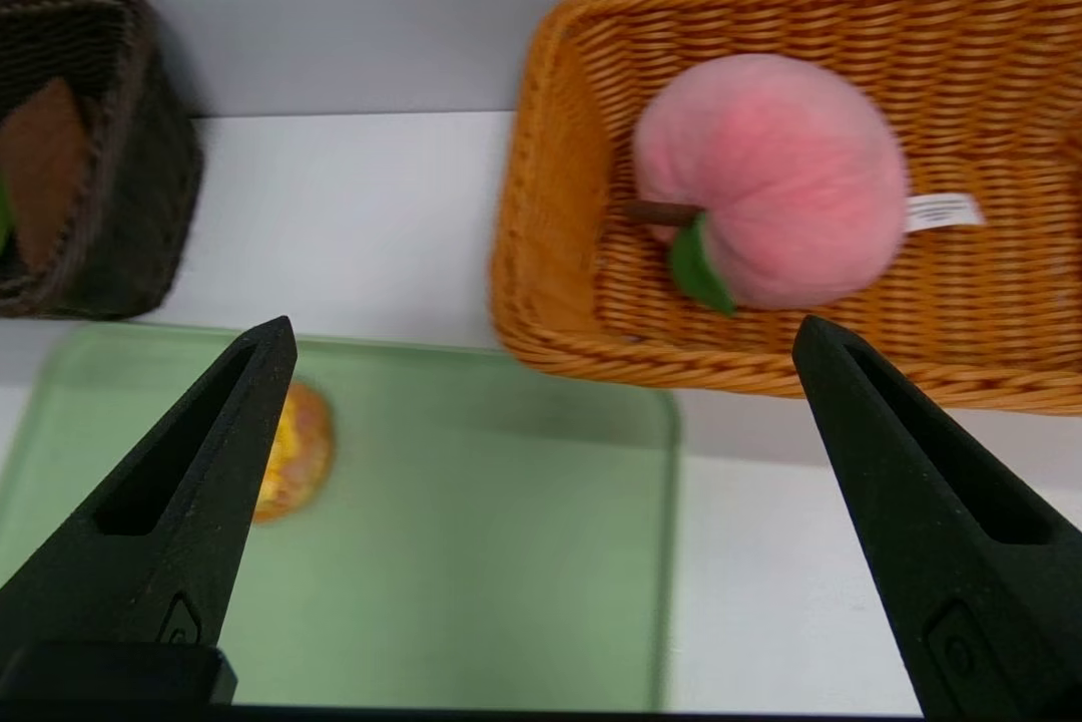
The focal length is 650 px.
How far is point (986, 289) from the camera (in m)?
0.304
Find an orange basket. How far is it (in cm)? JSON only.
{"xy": [990, 76], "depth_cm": 30.1}
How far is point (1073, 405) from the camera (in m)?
0.215
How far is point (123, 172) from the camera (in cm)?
34.7
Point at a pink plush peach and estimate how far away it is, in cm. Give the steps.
Location: (763, 143)
Opposite edges: (758, 55), (785, 307)
Size in the image = √((785 - 758)² + (307 - 55)²) = 253 px
Real size ≈ 10.7 cm
Depth = focal length · real size / size in the image = 650 · 10.7 / 253 = 27.5 cm
